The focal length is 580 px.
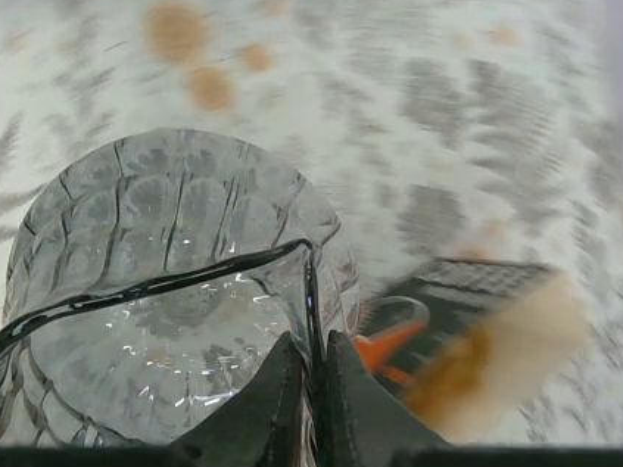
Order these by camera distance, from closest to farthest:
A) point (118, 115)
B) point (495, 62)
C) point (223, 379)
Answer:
1. point (223, 379)
2. point (118, 115)
3. point (495, 62)

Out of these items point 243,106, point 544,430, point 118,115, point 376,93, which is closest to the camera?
point 118,115

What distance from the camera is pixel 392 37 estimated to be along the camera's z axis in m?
0.43

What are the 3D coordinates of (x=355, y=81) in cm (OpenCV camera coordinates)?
(3.2, -10.9, 42.5)

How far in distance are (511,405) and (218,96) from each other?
0.882 feet

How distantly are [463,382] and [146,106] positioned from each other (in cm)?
26.3

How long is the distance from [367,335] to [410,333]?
40mm

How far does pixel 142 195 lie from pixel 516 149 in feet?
1.23

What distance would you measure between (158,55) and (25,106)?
0.09 metres

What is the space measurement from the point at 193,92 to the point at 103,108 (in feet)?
0.19

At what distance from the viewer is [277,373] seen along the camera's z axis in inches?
4.36

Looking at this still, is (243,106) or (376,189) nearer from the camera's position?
(243,106)

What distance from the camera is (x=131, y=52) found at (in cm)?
36.8

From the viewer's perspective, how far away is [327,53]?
1.366 feet

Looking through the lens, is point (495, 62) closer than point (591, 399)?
Yes

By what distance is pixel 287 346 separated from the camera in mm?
130

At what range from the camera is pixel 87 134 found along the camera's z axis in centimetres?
36.1

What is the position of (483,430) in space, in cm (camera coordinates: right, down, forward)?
(10.0, 11.4, 32.5)

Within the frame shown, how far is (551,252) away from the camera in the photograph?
0.50 metres

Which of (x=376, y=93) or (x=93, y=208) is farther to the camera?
(x=376, y=93)

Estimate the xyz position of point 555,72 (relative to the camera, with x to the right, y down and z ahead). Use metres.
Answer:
(0.207, -0.135, 0.493)

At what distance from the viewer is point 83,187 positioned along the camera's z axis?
185 millimetres

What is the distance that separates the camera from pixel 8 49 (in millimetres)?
343
